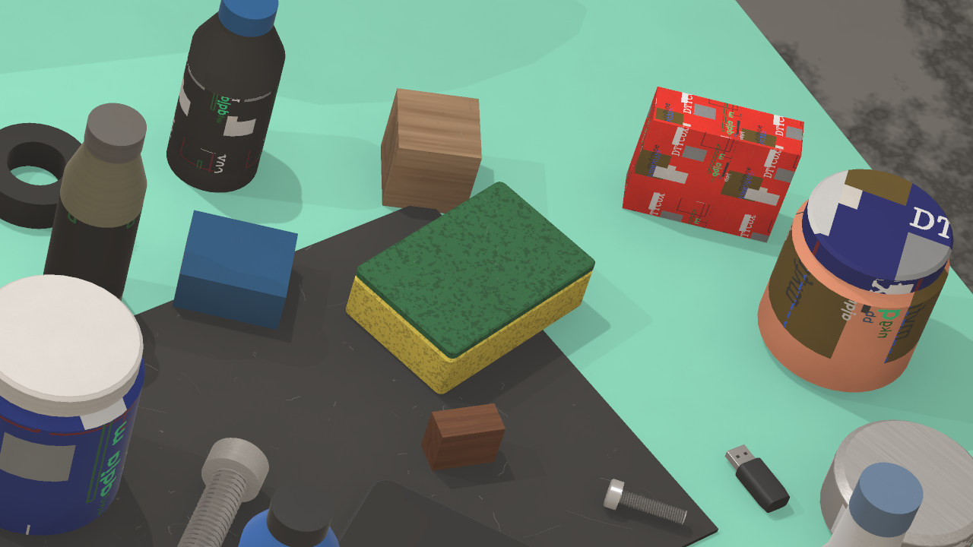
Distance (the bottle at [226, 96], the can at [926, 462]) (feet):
1.4
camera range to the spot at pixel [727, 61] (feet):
7.4
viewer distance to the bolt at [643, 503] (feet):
6.6
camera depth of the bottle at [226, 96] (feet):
6.7
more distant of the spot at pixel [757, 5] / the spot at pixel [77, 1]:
spot at pixel [757, 5]
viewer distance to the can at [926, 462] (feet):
6.7
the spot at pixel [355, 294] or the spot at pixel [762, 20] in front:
spot at pixel [355, 294]
